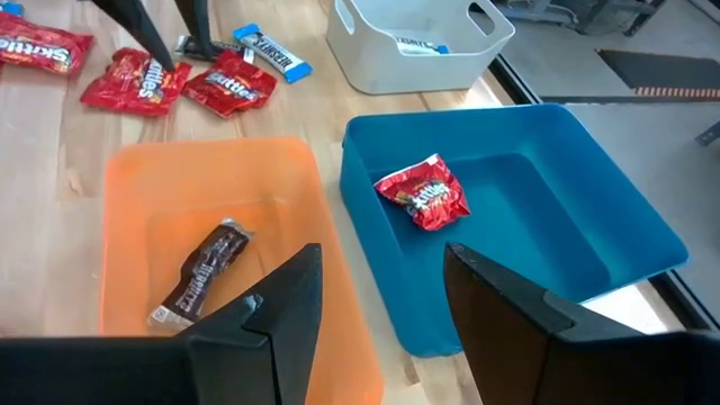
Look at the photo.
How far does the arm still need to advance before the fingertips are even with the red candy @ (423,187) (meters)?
Roughly 0.222 meters.
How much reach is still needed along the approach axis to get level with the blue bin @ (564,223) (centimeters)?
Roughly 24.7 centimeters.
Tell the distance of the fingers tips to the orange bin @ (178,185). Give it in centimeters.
Roughly 21.2 centimeters.
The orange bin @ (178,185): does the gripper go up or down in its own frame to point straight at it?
Down.
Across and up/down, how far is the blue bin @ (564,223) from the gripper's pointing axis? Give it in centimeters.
Right by 19.9 centimeters / down by 9.8 centimeters.
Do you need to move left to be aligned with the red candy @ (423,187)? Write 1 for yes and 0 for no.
0
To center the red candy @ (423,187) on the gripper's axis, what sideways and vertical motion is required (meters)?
Right by 0.047 meters / down by 0.051 meters.
